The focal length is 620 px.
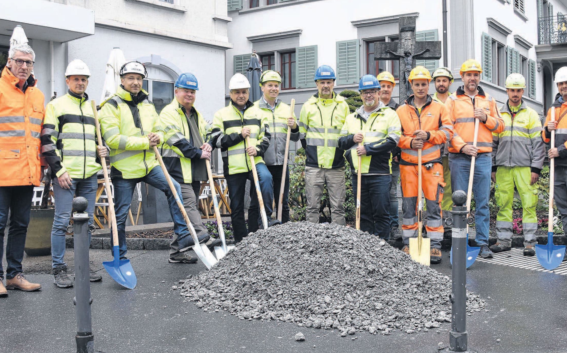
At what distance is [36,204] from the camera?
447 inches

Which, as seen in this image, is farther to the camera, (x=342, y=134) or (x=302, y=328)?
(x=342, y=134)

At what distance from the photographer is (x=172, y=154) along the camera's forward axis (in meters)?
7.14

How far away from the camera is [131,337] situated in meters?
4.33

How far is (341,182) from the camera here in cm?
748

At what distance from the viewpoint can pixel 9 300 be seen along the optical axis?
551 centimetres

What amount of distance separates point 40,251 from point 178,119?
8.81ft

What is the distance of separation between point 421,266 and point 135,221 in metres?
8.24

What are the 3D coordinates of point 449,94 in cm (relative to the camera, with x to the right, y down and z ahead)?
(219, -107, 804)

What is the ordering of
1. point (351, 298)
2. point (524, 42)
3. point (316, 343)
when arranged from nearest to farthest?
point (316, 343) < point (351, 298) < point (524, 42)

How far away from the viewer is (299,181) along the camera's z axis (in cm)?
914

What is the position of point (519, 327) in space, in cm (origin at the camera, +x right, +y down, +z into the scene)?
(173, 110, 449)

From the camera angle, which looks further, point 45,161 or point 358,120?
point 358,120

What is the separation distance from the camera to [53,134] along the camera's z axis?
5.83 metres

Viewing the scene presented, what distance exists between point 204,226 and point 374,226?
2.02 m

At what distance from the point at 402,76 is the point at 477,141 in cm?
368

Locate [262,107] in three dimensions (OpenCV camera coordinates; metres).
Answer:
(-0.25, -0.84, 7.46)

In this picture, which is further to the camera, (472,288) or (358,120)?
(358,120)

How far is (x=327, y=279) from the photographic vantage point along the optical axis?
206 inches

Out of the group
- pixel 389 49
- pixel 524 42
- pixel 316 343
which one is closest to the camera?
pixel 316 343

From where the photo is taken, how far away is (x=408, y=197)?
7.22m

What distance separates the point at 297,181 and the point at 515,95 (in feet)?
10.8

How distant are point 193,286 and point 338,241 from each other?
56.3 inches
